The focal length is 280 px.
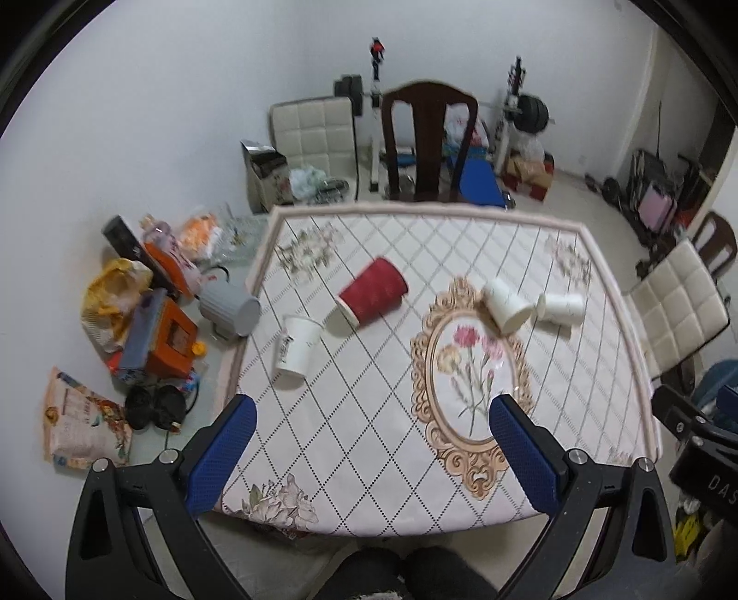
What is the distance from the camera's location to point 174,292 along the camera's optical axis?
52.1 cm

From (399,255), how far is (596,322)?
0.466m

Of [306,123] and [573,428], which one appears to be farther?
[306,123]

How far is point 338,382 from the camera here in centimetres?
44.0

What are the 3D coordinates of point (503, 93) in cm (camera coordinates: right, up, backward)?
(102.3, 168.6, -151.5)

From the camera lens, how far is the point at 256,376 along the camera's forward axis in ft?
1.463

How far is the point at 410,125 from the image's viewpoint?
1912mm

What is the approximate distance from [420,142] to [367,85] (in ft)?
3.522

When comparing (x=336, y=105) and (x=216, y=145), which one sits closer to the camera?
(x=216, y=145)

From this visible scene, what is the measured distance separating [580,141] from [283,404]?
2.975 m

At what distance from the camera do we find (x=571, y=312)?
42.7 cm

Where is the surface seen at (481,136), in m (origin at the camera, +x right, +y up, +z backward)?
(0.782, 1.243, -1.614)

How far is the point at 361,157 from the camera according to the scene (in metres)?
2.101

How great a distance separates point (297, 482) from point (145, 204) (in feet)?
2.145

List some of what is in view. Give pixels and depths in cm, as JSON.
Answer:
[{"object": "grey mug", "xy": [227, 307], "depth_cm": 43.5}, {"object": "floral tablecloth", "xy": [369, 415], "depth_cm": 41.1}, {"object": "dark wooden chair", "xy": [426, 138], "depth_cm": 100.9}, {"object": "red ribbed cup", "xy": [372, 296], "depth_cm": 45.4}, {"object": "white cup", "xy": [504, 305], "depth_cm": 43.9}, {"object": "orange box", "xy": [169, 339], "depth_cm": 40.0}]

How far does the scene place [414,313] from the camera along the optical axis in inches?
19.76

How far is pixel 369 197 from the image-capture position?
179.3 centimetres

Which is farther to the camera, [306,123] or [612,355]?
[306,123]
